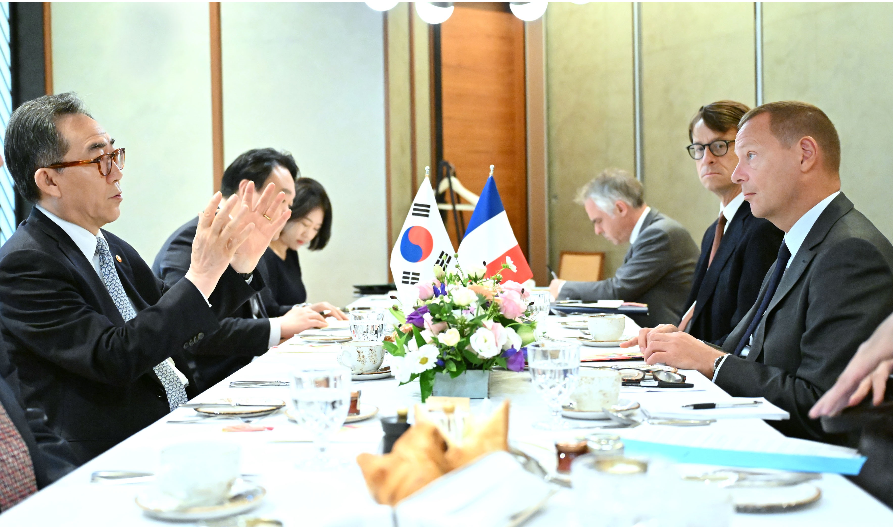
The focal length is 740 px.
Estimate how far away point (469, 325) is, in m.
1.524
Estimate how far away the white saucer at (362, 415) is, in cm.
141.4
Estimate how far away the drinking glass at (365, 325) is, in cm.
210.9
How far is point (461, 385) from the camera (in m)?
1.542
